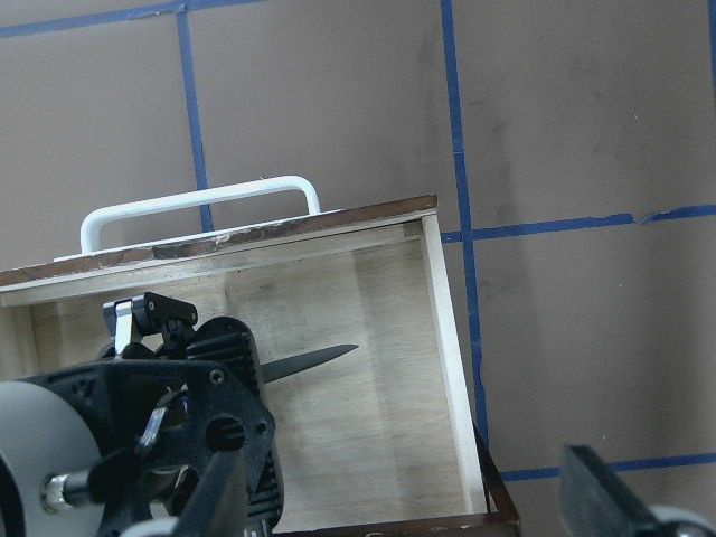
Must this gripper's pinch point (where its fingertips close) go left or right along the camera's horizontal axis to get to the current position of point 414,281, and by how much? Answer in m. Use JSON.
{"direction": "right", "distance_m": 0.026}

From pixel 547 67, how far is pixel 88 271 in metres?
0.413

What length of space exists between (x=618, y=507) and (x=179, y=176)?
464mm

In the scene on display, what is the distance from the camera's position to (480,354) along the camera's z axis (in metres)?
0.497

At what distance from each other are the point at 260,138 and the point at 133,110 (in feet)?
0.401

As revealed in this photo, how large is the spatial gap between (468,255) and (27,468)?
0.396m

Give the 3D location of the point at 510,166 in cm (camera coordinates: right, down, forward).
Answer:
(13.5, -9.2, 48.0)

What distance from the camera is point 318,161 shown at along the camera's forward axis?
1.592 ft

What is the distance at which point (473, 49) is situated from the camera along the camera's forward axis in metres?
0.471

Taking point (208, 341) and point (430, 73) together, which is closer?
point (208, 341)

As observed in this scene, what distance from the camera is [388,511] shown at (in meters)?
0.375

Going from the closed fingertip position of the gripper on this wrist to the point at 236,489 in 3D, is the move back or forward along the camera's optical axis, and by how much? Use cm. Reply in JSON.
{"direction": "back", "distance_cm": 2.4}

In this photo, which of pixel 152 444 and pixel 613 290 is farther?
pixel 613 290

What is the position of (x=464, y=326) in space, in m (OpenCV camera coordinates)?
(0.096, 0.058, 0.495)

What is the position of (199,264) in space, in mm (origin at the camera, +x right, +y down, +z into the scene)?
(-112, 0, 352)

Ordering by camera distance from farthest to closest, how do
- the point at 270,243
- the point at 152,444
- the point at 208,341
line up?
the point at 270,243 → the point at 208,341 → the point at 152,444

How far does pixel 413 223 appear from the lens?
0.343 metres

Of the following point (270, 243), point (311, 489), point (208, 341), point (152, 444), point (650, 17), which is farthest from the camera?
point (650, 17)

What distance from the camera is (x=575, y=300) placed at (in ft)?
1.605

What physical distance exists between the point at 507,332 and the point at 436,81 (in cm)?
24.5

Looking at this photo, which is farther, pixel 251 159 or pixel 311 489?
pixel 251 159

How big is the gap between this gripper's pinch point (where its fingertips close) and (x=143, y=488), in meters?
0.096

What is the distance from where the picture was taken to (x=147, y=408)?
0.198 m

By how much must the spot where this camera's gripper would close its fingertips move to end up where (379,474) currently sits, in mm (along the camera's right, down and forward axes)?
(0, 93, 217)

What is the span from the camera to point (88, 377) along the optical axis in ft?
0.603

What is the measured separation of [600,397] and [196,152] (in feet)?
1.479

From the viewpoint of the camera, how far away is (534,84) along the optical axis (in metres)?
0.472
